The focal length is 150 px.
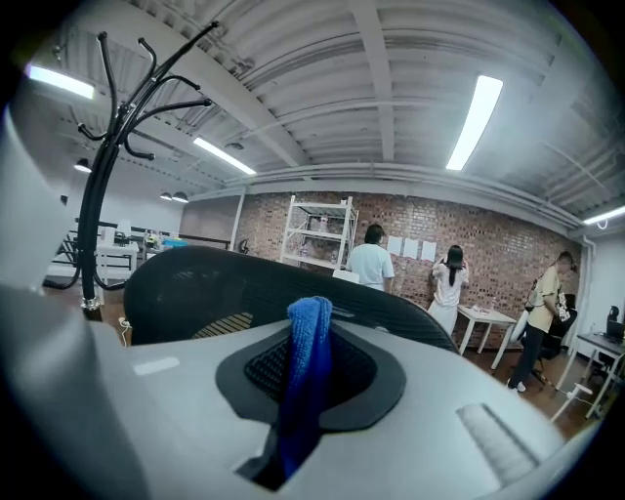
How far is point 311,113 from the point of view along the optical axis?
1.292 m

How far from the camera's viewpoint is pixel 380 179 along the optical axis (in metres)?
2.385

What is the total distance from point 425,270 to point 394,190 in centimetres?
143.7

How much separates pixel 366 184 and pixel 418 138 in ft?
3.798

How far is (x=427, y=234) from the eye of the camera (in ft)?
6.691

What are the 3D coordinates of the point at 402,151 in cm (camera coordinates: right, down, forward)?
(138.9, -151.7, 188.6)

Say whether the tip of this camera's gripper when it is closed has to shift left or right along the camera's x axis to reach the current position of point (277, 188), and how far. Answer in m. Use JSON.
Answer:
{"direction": "left", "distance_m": 0.901}

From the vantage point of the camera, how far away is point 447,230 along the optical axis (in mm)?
1890

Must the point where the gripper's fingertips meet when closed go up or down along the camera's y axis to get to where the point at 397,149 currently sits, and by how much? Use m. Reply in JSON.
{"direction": "up", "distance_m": 1.593}

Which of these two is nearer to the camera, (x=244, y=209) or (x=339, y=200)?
(x=339, y=200)

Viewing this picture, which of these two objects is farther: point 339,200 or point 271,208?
point 271,208

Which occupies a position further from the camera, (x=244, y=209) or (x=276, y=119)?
(x=244, y=209)

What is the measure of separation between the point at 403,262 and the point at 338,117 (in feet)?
7.812

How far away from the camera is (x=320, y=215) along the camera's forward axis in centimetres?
283.6

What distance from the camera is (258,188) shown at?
143.36 inches

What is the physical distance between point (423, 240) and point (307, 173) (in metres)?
2.398

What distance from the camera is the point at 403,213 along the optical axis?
87.63 inches

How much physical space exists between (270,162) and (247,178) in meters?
0.870

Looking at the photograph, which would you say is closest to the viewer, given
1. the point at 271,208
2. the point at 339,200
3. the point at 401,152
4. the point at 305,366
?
the point at 305,366

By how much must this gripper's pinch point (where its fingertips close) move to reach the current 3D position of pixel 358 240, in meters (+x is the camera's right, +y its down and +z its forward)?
(0.776, -0.170, 2.420)

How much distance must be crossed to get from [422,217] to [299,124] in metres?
2.455

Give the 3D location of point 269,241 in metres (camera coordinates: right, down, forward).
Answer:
(-1.102, -0.135, 3.408)

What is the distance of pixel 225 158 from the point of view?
2001 mm

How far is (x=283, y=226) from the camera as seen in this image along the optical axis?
3266mm

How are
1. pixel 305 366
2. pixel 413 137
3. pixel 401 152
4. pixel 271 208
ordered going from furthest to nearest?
pixel 271 208 → pixel 401 152 → pixel 413 137 → pixel 305 366

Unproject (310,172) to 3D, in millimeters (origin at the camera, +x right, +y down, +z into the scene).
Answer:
(-99, -1436, 2629)

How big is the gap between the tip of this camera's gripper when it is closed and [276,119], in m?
2.630
